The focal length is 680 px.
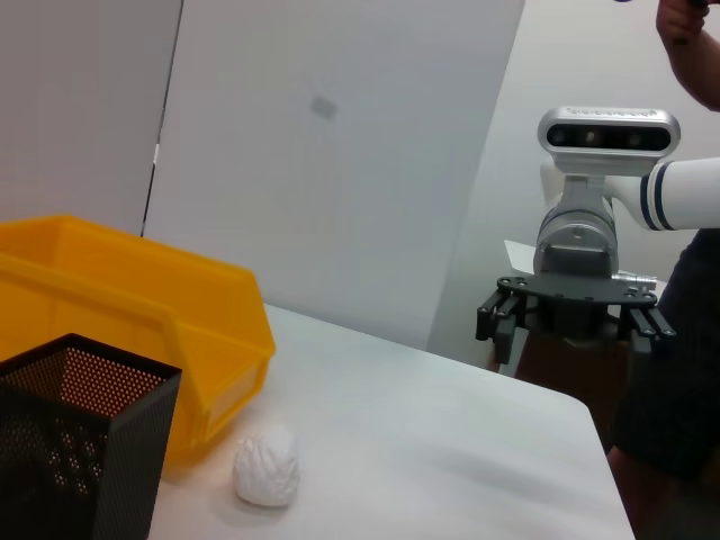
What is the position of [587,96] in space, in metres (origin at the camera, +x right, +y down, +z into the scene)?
(0.901, -0.679, 2.648)

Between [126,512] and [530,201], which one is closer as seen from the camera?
[126,512]

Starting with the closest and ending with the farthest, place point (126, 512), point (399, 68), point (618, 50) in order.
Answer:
point (126, 512) → point (399, 68) → point (618, 50)

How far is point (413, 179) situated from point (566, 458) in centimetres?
38.0

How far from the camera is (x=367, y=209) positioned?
0.881 meters

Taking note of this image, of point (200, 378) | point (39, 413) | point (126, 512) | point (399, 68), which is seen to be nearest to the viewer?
point (39, 413)

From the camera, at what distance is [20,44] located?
588 mm

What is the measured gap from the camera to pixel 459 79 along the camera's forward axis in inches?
32.58

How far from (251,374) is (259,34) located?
1.605 ft

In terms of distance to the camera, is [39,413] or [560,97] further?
[560,97]

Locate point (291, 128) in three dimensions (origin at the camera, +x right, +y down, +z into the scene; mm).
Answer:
(-78, -185, 879)

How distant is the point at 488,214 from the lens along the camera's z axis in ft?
9.188

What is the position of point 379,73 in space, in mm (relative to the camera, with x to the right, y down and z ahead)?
(33, -245, 843)

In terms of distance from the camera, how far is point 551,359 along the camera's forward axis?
2.474m

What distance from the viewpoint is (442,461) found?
0.594 m

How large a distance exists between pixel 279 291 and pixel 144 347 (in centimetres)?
46.9

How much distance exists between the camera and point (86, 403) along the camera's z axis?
400 mm

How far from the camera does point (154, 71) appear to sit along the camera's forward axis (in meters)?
0.848

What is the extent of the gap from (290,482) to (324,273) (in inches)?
18.23

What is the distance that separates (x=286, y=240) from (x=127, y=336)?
463mm

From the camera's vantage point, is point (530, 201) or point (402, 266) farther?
point (530, 201)

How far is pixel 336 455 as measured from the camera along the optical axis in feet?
1.841

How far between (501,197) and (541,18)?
0.686 metres
